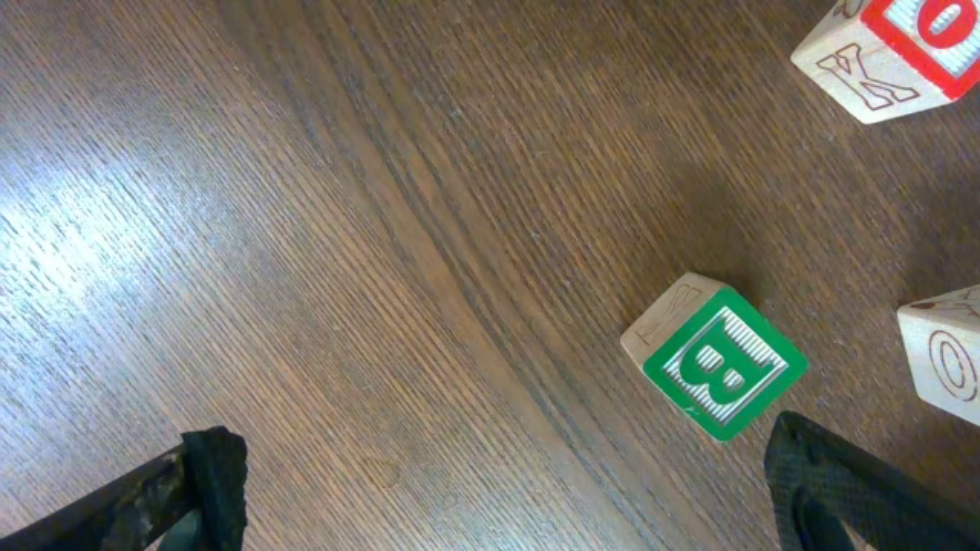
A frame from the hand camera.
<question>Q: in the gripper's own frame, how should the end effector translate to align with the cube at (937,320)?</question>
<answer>To point right at the cube at (937,320), I need to shift 0.123m right and 0.002m up.</answer>
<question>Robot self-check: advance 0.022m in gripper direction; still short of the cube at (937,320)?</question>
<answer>yes</answer>
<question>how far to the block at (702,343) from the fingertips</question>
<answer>Distance from the fingertips to the block at (702,343): 0.064m.</answer>
